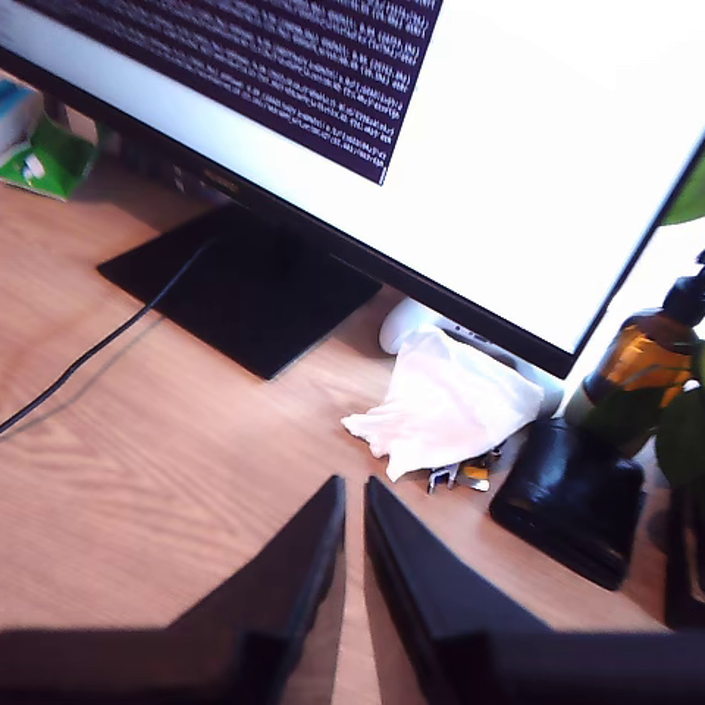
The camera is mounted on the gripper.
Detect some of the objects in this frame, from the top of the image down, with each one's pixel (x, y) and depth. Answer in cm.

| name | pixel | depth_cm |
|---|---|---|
| white game controller | [409, 315] | 55.2 |
| white cloth | [447, 401] | 48.1 |
| black leather wallet | [566, 494] | 46.4 |

